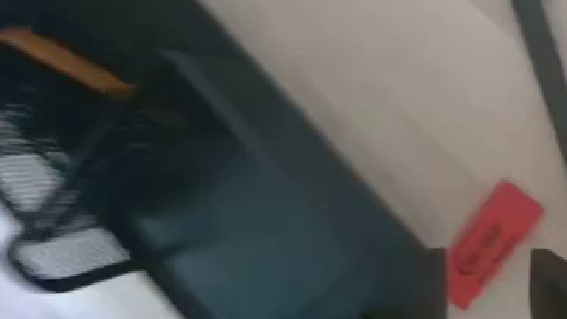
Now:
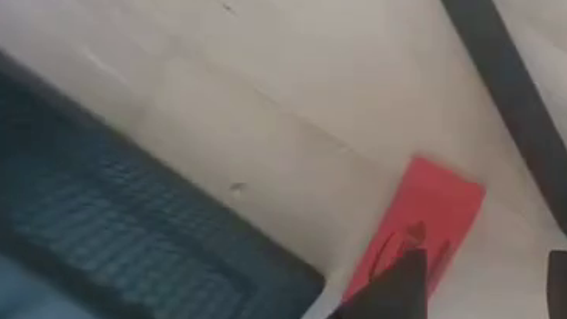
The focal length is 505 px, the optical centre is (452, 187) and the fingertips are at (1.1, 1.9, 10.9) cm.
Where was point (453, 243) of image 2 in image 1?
[517, 241]
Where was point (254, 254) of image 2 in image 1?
[388, 222]
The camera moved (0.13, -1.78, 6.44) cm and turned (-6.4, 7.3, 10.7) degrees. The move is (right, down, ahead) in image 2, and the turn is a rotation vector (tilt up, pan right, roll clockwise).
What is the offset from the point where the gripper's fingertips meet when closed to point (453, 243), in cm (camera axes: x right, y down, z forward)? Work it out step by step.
Same point in image 1: (517, 241)
Lens distortion: small
Corrected for the turn = (517, 241) rotated by (6.4, -7.3, -10.7) degrees = (456, 178)
Disparity in y = 178 - 243 = -65 px
Pixels from centre = 178 - 187 = -9 px
Depth = (focal length · move down - pixels from centre · move ahead) / disparity = (505 · (-1.78) - (-9) · 6.44) / (-65) = (-898.9 - (-57.96)) / (-65) = -840.94 / (-65) = 12.9 cm
Right of the camera = (x - centre x) · depth / focal length = (453 - 452) · 12.9 / 505 = 0.0 cm
Down from the camera = (y - centre y) · depth / focal length = (243 - 187) · 12.9 / 505 = 1.4 cm
Offset = (right, down, depth) - fingertips = (0.0, 1.4, 12.9) - (1.1, 1.9, 10.9) = (-1.1, -0.5, 2.0) cm
Between the fingers? no
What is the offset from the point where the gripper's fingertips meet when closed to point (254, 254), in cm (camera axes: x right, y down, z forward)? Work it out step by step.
Same point in image 1: (388, 222)
Lens distortion: small
Corrected for the turn = (388, 222) rotated by (6.4, -7.3, -10.7) degrees = (324, 184)
Disparity in x = 324 - 254 = 70 px
Pixels from centre = 324 - 452 = -128 px
Depth = (focal length · move right - pixels from centre · move ahead) / disparity = (505 · 0.13 - (-128) · 6.44) / 70 = (65.65 - (-824.32)) / 70 = 889.97 / 70 = 12.7 cm
Right of the camera = (x - centre x) · depth / focal length = (254 - 452) · 12.7 / 505 = -5.0 cm
Down from the camera = (y - centre y) · depth / focal length = (254 - 187) · 12.7 / 505 = 1.7 cm
Offset = (right, down, depth) - fingertips = (-5.0, 1.7, 12.7) - (1.1, 1.9, 10.9) = (-6.1, -0.2, 1.8) cm
Between the fingers? no
